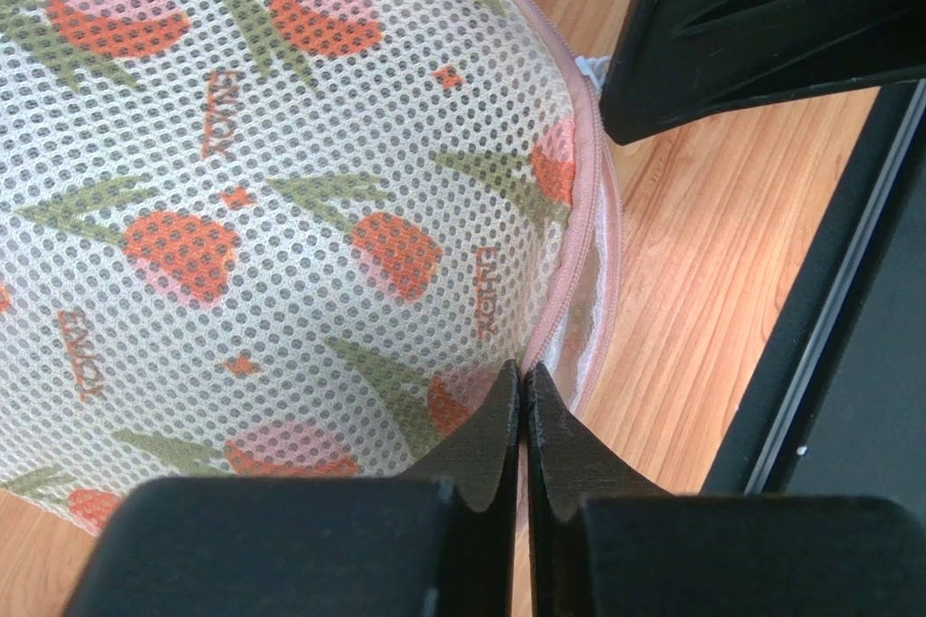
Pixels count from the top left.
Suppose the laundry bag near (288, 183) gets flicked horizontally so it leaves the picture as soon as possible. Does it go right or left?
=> left
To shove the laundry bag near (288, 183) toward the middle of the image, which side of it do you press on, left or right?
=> left
